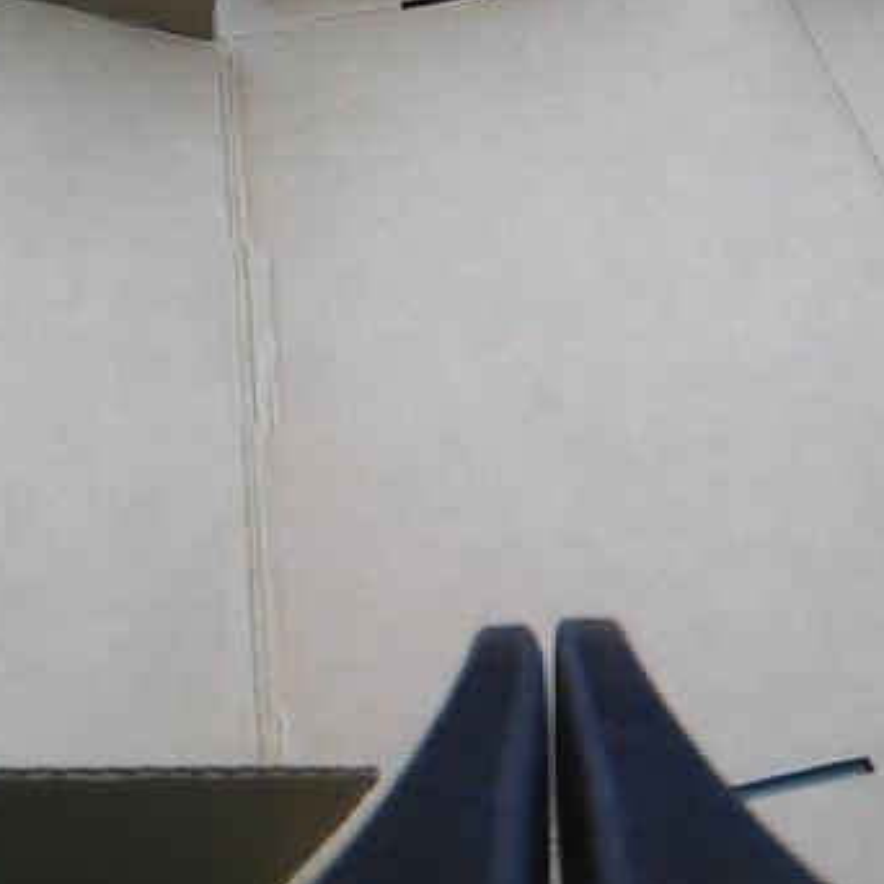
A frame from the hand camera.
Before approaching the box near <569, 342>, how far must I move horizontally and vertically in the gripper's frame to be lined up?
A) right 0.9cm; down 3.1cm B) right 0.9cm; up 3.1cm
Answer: A
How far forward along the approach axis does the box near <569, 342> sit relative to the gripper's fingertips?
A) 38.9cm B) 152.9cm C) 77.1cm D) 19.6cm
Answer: D
